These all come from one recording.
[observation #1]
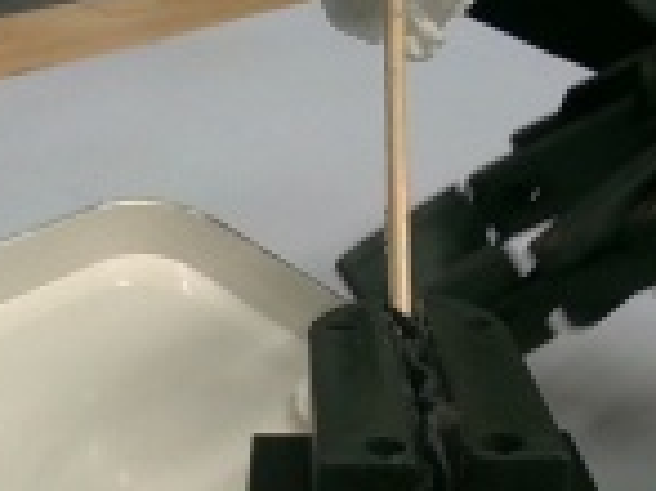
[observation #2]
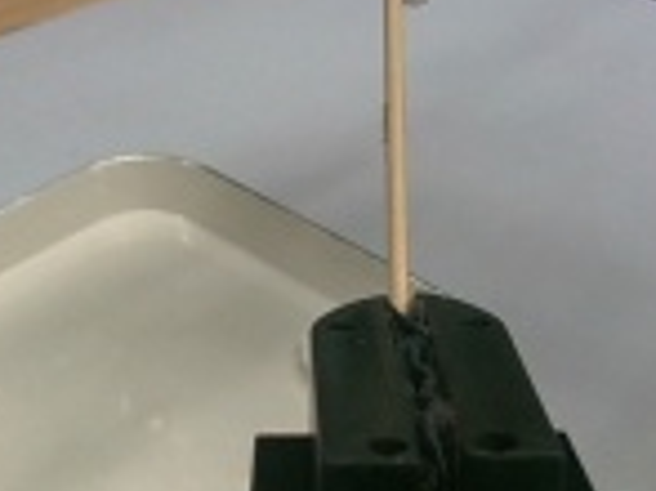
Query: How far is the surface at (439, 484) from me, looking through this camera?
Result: about 7.9 centimeters
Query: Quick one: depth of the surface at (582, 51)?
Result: about 47.8 centimeters
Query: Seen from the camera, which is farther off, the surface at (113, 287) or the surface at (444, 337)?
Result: the surface at (113, 287)
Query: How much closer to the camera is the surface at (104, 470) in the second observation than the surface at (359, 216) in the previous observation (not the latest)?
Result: 14.4 centimeters
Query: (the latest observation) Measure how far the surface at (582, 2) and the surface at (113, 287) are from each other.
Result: about 33.1 centimeters
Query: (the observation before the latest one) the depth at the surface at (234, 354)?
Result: about 29.7 centimeters
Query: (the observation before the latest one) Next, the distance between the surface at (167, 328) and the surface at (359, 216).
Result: about 11.0 centimeters
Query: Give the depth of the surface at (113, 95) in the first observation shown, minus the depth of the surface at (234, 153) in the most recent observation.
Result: 6.2 centimeters
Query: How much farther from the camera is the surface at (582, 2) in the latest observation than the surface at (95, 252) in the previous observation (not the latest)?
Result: 20.5 centimeters
